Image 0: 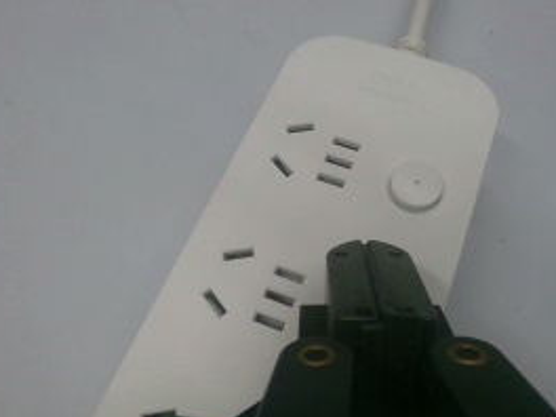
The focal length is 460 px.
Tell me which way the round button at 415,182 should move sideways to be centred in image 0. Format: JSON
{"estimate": "left"}
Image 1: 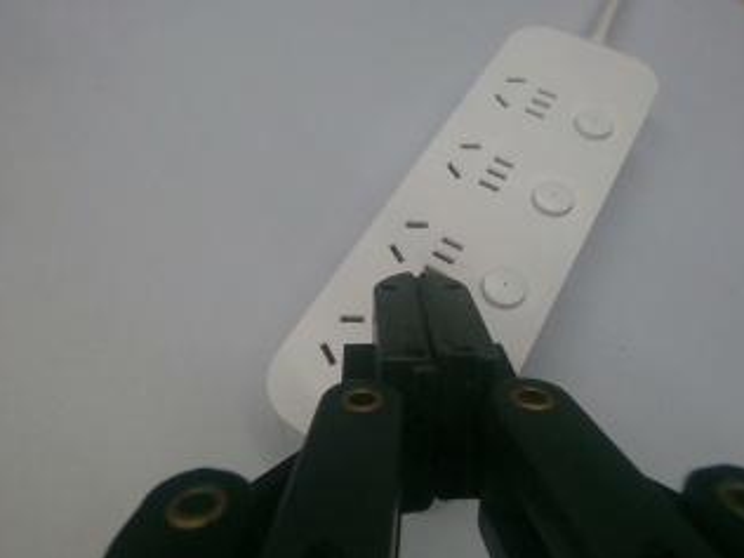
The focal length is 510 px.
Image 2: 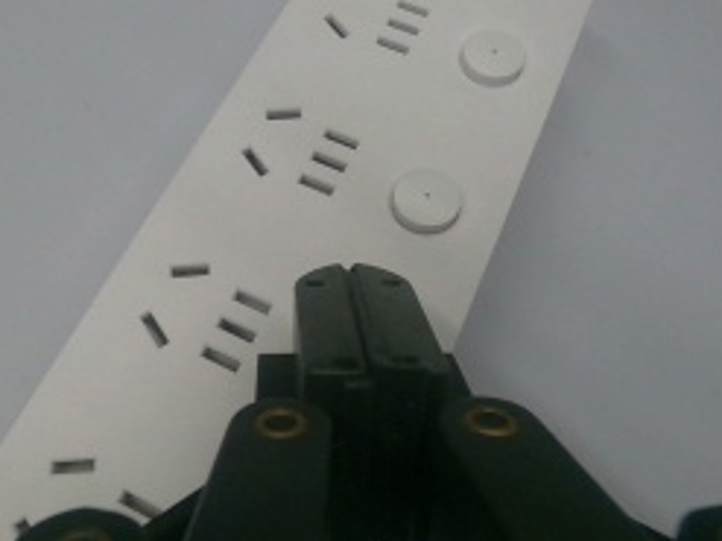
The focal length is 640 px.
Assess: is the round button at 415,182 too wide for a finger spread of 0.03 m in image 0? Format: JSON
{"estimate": false}
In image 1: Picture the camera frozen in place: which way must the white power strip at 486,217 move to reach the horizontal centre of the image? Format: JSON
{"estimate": "left"}
